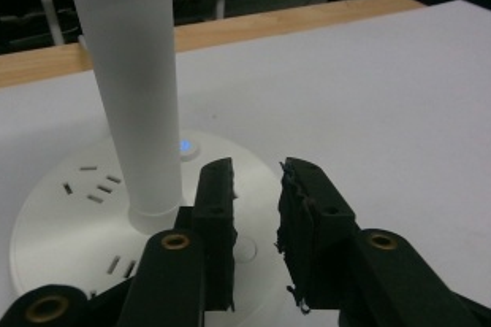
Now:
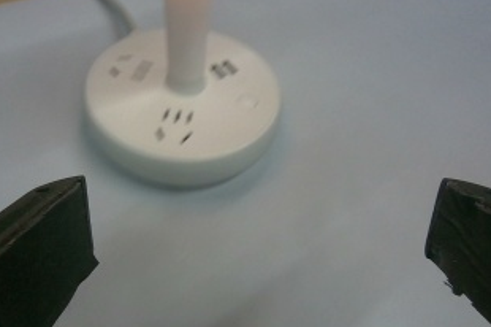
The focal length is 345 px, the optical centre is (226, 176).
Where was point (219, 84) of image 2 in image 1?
hidden
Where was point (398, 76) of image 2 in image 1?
[477, 198]
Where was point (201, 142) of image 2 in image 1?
hidden
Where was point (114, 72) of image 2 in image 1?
[68, 189]
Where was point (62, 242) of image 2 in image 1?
on the gripper
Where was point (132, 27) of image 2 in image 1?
hidden
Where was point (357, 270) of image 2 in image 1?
out of view
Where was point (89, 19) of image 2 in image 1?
[86, 108]
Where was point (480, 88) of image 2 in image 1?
out of view
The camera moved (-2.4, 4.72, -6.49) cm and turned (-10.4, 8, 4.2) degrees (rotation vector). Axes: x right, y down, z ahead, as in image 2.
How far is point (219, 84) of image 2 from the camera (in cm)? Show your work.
Same point in image 1: hidden, so can't triangulate
Depth ≈ 20.8 cm
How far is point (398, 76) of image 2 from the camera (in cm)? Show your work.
Same point in image 1: (477, 198)
Lens distortion: small
Without the rotation = (477, 198) rotated by (10.4, -8, -4.2) degrees = (410, 120)
Parallax in y = 120 − 76 = 44 px
Pixels from centre = 120 − 176 = -56 px
Depth = (focal length × move down − pixels from centre × move ahead) ÷ parallax = (345 × 4.72 − (-56) × (-6.49)) ÷ 44 = (1628.4 − 363.44) ÷ 44 = 1264.96 ÷ 44 = 28.7 cm
